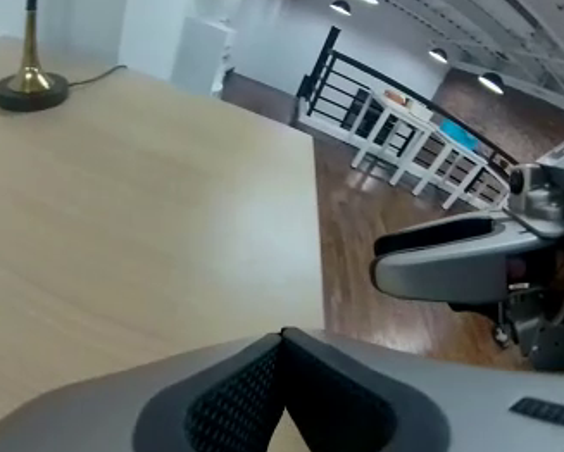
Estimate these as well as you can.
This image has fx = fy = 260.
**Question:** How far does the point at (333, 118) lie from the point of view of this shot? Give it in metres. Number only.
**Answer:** 3.276

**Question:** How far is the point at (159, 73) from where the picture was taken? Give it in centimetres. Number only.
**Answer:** 114.6

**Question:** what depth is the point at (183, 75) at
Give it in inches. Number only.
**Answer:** 55.2

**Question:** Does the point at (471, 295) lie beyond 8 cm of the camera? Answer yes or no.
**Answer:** yes

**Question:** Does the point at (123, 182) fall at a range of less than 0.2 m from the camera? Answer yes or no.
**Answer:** no

